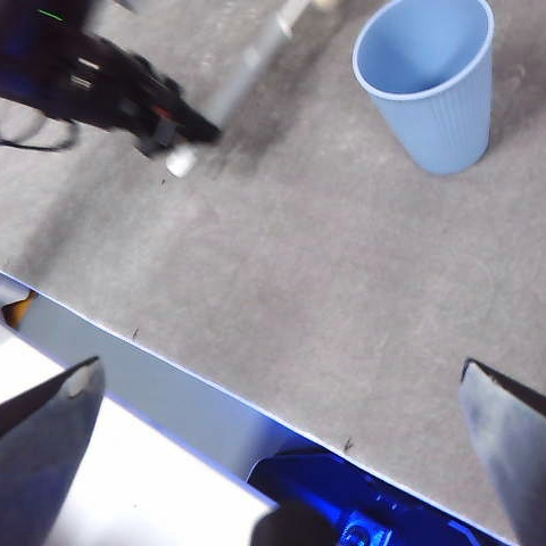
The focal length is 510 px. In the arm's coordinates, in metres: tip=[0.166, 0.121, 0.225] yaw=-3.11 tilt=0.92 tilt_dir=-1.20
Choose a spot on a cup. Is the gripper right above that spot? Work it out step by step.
Cup: pixel (421, 57)
Where the gripper would land: (427, 468)
Offset right in the picture ≈ 0.039 m
Offset up in the picture ≈ 0.257 m
Picture right, in the arm's axes = (cos(yaw), sin(yaw)) = (cos(-3.11), sin(-3.11)) = (-1.000, -0.032)
Picture up, in the arm's axes = (-sin(yaw), cos(yaw)) = (0.032, -1.000)
Move = offset right · picture right + offset up · picture up = 0.039 · (-1.000, -0.032) + 0.257 · (0.032, -1.000) = (-0.031, -0.258) m
Target = tip + move = (0.166, 0.121) + (-0.031, -0.258) = (0.135, -0.137) m
Length of the move = √((-0.031)² + (-0.258)²) = 0.260 m
Lined up (within 0.02 m)? 0.260 ≥ 0.02, so no
